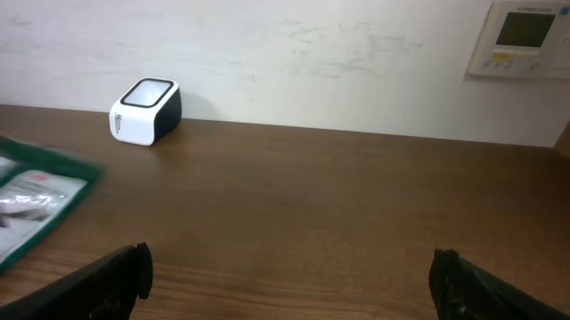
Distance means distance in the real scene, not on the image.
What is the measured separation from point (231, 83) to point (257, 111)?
0.081 m

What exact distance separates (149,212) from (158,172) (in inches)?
3.88

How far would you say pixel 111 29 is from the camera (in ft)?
1.820

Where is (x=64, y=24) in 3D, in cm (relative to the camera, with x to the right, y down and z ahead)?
(-42.3, -26.2, 55.5)

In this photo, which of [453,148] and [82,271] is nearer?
[82,271]

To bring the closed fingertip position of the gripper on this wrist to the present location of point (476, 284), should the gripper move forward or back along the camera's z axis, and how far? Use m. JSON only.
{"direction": "back", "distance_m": 0.022}

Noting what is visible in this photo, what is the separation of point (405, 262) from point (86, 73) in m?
0.682

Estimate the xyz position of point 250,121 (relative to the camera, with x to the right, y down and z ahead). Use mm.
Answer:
(-69, -83, 633)

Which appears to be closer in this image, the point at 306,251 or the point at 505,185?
the point at 306,251

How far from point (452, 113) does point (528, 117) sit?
0.156m

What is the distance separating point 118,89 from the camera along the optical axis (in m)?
0.613

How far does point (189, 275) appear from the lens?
0.942 ft

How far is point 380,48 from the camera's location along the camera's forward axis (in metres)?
0.544

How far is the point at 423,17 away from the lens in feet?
1.687

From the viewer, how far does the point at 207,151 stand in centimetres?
51.3

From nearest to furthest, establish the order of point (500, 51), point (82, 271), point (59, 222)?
point (82, 271) < point (59, 222) < point (500, 51)

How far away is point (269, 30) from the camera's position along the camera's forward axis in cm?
54.1

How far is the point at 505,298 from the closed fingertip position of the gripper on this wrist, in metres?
0.059

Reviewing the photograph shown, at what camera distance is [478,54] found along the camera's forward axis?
53.4 cm

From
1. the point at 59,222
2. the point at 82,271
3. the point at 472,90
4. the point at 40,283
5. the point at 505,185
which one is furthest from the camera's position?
the point at 472,90

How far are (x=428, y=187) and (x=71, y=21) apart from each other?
716 millimetres

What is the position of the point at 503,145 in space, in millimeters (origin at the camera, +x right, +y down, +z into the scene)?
(478, -30, 619)

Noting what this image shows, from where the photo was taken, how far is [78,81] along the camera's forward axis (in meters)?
0.609

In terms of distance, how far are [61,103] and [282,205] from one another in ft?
1.902

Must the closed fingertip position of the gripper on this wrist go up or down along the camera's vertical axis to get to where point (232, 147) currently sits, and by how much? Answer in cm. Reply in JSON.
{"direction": "up", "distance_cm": 5.7}

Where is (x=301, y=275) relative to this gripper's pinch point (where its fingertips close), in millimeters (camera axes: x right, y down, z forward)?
(20, 84, 201)

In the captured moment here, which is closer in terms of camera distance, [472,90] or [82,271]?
[82,271]
